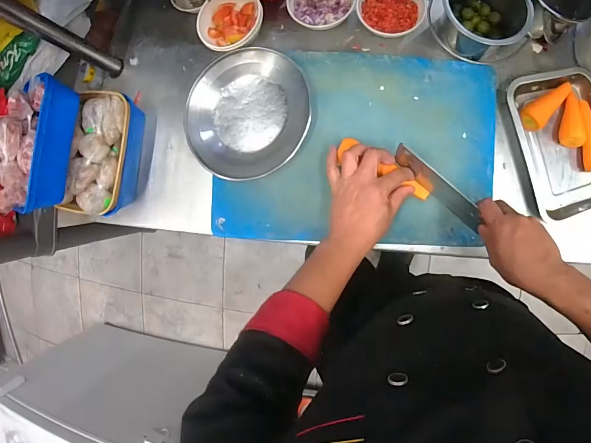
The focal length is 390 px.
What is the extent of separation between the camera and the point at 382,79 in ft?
1.856

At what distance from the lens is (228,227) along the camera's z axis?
0.618 m

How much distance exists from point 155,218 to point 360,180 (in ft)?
1.207

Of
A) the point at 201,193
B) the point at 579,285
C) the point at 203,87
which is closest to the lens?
the point at 579,285

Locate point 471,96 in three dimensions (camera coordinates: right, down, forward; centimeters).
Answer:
(26.9, -20.2, 54.1)

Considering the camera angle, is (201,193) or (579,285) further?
(201,193)

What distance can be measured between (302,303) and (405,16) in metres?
0.461

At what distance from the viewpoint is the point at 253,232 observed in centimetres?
61.0

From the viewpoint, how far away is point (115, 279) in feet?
5.314

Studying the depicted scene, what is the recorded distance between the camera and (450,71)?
0.548 m

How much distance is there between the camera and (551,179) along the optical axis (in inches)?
21.35

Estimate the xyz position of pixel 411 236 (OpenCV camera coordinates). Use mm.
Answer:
(179, 24, 578)

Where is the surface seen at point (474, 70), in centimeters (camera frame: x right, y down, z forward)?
(27.6, -24.9, 54.0)

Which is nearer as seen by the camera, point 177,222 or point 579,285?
point 579,285

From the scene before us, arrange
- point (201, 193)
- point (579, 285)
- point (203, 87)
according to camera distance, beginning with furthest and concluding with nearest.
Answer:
1. point (201, 193)
2. point (203, 87)
3. point (579, 285)

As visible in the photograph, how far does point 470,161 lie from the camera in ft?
1.803

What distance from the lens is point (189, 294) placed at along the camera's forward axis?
5.202ft

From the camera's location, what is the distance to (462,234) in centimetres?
55.8

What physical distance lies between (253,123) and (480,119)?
0.361 metres

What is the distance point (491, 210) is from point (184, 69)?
1.799 feet

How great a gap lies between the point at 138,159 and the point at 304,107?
30.9cm

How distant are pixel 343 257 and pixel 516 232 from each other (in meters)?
0.215
